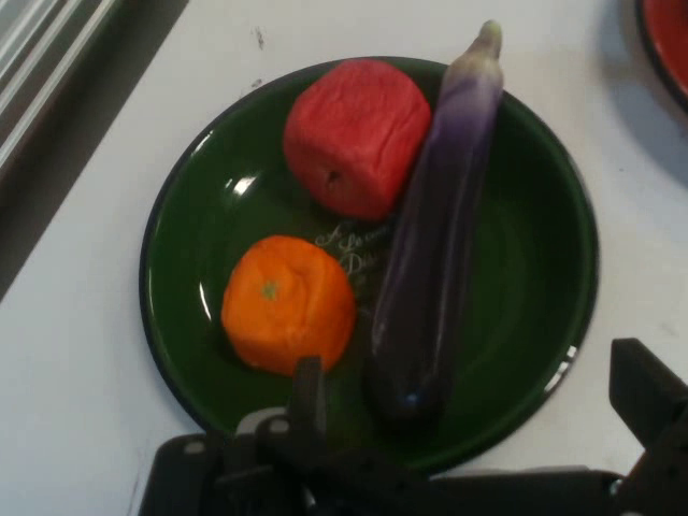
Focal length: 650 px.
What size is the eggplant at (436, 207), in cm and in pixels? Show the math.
Actual span ~ 18.3 cm
Endpoints: (400, 421), (462, 55)
Apparent span = sqrt((462 - 400)**2 + (421 - 55)**2) = 371 px
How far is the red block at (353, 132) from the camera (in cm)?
33.1
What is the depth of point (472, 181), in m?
0.311
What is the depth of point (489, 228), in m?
0.342
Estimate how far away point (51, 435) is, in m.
0.332
